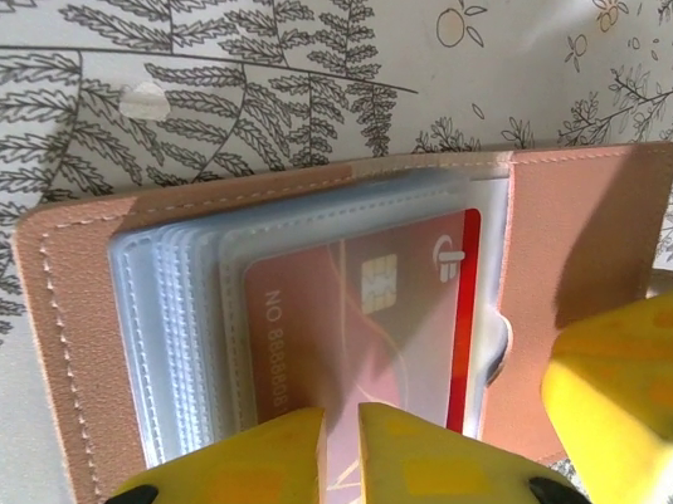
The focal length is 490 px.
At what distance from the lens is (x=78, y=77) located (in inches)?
2.74

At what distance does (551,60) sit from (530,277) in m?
0.058

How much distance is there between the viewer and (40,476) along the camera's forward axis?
83mm

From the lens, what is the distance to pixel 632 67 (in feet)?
0.506

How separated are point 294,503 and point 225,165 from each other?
0.181 ft

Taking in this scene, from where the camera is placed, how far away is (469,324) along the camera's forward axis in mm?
116

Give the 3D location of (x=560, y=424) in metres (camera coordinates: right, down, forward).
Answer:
(0.054, 0.042, 0.119)

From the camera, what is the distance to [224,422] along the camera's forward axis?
0.082 meters

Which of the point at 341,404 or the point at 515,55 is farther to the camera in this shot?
the point at 515,55

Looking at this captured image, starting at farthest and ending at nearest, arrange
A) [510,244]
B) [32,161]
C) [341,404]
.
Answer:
1. [510,244]
2. [341,404]
3. [32,161]

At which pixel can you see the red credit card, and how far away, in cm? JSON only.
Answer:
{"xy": [367, 311], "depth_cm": 9.3}

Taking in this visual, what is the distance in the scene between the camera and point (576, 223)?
0.129 metres

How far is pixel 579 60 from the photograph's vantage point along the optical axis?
0.450ft

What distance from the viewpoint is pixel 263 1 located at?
8.2 centimetres

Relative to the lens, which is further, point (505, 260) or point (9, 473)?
point (505, 260)

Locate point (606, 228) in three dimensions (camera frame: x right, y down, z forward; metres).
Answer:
(0.076, -0.007, 0.137)

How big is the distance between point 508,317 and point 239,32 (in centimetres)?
9.4

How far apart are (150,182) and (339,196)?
0.105 ft
